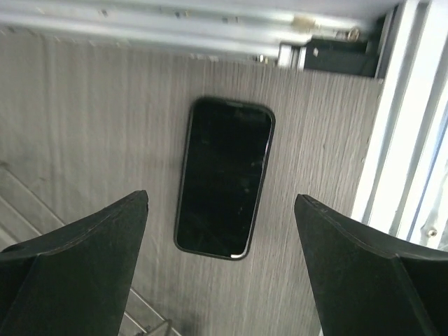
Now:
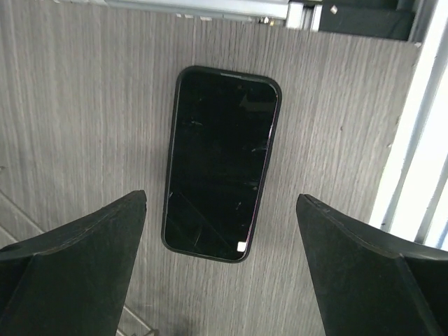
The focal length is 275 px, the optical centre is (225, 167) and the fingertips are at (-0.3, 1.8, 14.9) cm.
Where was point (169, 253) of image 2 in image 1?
[179, 253]
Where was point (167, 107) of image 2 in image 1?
[181, 128]
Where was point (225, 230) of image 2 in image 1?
[228, 232]
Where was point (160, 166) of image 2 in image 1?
[174, 178]
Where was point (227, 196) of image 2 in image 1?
[230, 202]
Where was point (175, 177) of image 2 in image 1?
[187, 187]
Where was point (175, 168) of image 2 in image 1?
[187, 179]
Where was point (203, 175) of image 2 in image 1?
[210, 185]
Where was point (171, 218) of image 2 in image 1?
[183, 222]
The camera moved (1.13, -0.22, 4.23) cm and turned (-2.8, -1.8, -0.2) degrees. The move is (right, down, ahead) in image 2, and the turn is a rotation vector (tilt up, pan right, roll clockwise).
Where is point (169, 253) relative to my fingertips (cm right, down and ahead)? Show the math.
In image 1: (179, 253)
Lens distortion: small
Without the rotation = (179, 253) rotated by (2.8, 1.8, 0.2) degrees = (188, 238)
Parallax in x = 188 - 169 = 19 px
Pixels from centre = 188 - 225 = -37 px
Depth = (focal length · move right - pixels from centre · move ahead) / parallax = (275 · 1.13 - (-37) · 4.23) / 19 = (310.75 - (-156.51)) / 19 = 467.26 / 19 = 24.6 cm
Right of the camera = (x - centre x) · depth / focal length = (169 - 225) · 24.6 / 275 = -5.0 cm
Down from the camera = (y - centre y) · depth / focal length = (253 - 167) · 24.6 / 275 = 7.7 cm
From the fingertips = (right, down, depth) - fingertips = (-5.0, 7.7, 24.6) - (-0.3, 1.8, 14.9) = (-4.7, 5.9, 9.7) cm
Between the fingers? no
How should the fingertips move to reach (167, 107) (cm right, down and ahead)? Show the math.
In image 1: (181, 128)
Lens distortion: small
Without the rotation = (181, 128) rotated by (2.8, 1.8, 0.2) degrees = (190, 114)
Parallax in x = 190 - 167 = 23 px
Pixels from centre = 190 - 225 = -35 px
Depth = (focal length · move right - pixels from centre · move ahead) / parallax = (275 · 1.13 - (-35) · 4.23) / 23 = (310.75 - (-148.05)) / 23 = 458.8 / 23 = 19.9 cm
Right of the camera = (x - centre x) · depth / focal length = (167 - 225) · 19.9 / 275 = -4.2 cm
Down from the camera = (y - centre y) · depth / focal length = (107 - 167) · 19.9 / 275 = -4.3 cm
From the fingertips = (right, down, depth) - fingertips = (-4.2, -4.3, 19.9) - (-0.3, 1.8, 14.9) = (-3.9, -6.1, 5.0) cm
Between the fingers? no
